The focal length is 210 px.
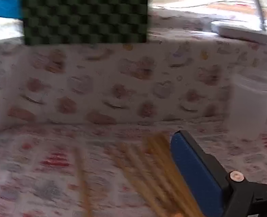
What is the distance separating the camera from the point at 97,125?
13.46 inches

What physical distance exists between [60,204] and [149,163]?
126mm

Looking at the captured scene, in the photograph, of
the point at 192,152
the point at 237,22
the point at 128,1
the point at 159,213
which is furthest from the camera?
the point at 237,22

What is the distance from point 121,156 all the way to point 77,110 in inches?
4.15

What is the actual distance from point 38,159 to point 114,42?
19.0 cm

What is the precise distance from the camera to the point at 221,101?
0.38 m

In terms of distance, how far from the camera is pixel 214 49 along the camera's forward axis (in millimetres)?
329

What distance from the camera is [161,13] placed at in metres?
0.39

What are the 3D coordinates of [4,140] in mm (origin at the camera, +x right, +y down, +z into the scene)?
(-194, 58, 279)

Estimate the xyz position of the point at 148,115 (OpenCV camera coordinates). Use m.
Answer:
(0.026, 0.013, 0.362)

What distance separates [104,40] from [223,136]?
0.834ft

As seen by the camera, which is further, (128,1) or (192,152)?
(128,1)

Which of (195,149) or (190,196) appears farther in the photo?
(190,196)

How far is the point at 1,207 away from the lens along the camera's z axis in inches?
6.85

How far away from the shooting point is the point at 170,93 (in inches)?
13.76

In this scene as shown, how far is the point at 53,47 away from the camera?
27.2 centimetres

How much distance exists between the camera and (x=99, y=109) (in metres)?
0.34

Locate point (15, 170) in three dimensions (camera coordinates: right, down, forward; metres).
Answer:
(-0.144, 0.086, 0.229)

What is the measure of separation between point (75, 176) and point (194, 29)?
0.36 m

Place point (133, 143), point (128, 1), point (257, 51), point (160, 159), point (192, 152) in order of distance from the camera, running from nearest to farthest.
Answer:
point (192, 152) → point (128, 1) → point (160, 159) → point (133, 143) → point (257, 51)

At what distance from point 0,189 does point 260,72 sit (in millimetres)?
454

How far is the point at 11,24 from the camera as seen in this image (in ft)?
0.99

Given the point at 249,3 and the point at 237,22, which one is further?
the point at 237,22
